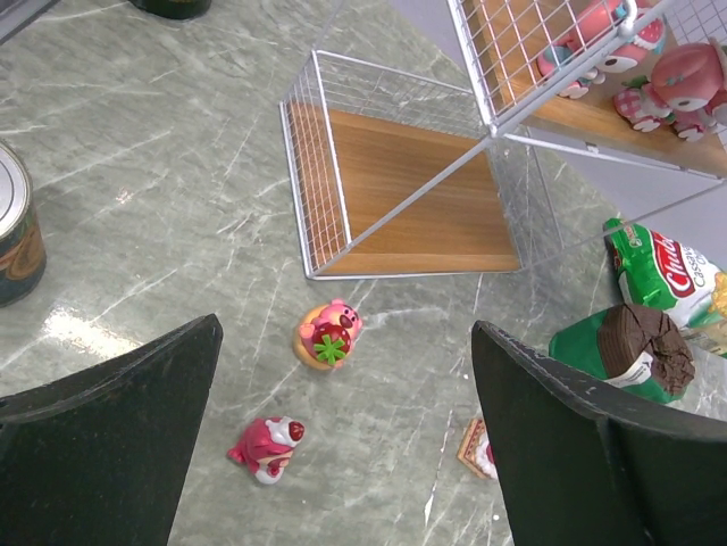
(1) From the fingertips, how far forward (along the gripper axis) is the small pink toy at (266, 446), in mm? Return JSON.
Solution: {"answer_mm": 22}
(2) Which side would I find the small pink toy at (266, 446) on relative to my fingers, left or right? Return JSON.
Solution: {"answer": "left"}
